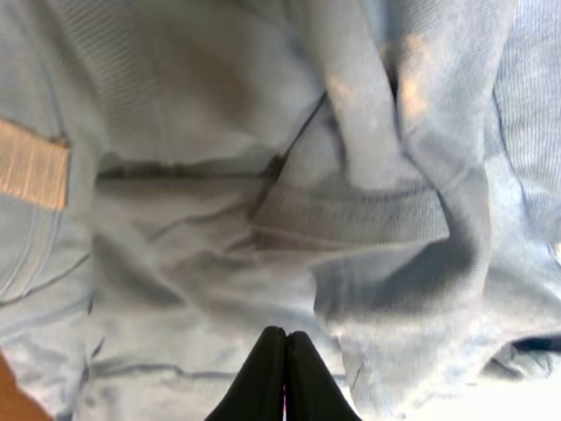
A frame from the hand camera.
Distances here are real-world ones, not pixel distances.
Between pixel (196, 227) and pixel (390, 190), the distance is 76 millimeters.
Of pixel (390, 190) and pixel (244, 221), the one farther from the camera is pixel (244, 221).
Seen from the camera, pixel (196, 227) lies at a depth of 152 millimeters.
